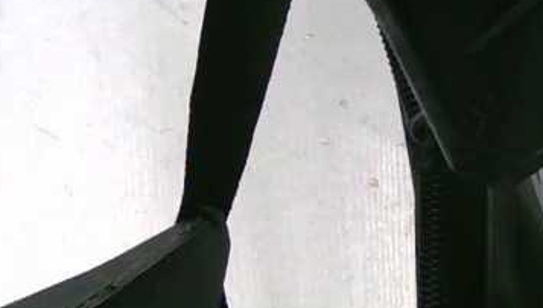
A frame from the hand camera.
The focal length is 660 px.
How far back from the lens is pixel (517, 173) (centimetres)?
10.0 cm
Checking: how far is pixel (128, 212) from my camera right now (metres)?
0.382 m
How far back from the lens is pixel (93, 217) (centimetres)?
38.9 cm
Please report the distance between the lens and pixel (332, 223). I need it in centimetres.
34.2 cm
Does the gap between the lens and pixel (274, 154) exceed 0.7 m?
no
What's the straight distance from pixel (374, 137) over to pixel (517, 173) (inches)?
9.1 in
